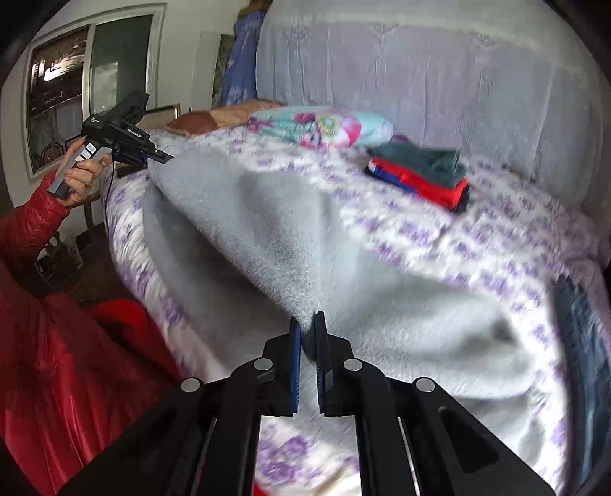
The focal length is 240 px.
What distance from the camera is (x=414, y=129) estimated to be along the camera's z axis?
78.4cm

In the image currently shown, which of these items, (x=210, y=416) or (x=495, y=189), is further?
(x=495, y=189)

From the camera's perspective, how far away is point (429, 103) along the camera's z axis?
0.678 meters

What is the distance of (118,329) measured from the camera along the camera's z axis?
0.927 ft

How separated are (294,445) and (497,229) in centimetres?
59.8

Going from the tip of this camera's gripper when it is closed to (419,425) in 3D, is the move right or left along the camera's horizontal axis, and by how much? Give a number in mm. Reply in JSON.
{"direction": "right", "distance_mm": 34}

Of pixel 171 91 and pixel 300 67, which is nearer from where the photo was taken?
pixel 300 67

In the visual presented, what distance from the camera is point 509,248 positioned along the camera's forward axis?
1.223 feet

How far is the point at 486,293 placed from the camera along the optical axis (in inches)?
10.10

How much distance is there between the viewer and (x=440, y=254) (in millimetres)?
322

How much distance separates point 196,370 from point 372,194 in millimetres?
436

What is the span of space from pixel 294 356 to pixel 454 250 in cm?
35.6

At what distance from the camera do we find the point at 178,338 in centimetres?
18.1

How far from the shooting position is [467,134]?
24.06 inches

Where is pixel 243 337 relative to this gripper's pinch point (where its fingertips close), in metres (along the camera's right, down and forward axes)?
(-0.050, 0.022, 0.040)

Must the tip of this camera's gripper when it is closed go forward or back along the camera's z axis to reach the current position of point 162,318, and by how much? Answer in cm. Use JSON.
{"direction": "forward", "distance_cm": 6.8}

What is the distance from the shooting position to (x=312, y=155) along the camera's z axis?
1.975ft

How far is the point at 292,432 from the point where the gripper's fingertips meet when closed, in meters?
0.084

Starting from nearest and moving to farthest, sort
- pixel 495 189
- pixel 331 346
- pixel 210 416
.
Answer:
pixel 210 416
pixel 331 346
pixel 495 189

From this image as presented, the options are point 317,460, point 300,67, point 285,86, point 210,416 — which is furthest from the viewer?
point 285,86

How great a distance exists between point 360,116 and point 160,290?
0.862m

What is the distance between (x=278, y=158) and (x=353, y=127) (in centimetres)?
33.5

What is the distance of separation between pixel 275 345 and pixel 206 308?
11.8 centimetres

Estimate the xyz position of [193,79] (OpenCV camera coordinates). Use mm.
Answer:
(-918, -1462, 1316)

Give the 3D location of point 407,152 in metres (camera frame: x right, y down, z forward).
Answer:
(0.262, -0.283, 0.531)

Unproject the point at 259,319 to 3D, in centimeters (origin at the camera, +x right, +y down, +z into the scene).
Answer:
(-3.8, 4.6, 17.8)
